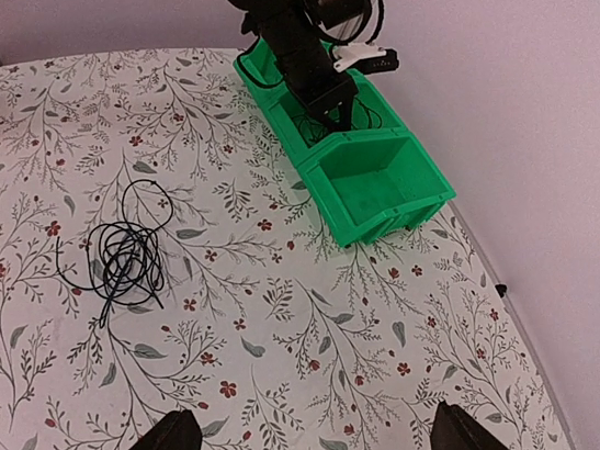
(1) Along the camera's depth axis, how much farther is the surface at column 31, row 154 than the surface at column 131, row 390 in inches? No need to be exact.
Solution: 4 inches
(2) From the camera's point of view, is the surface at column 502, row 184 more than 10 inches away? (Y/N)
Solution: Y
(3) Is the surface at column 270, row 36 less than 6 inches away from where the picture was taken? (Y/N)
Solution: N
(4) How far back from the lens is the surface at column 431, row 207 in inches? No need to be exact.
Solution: 18 inches
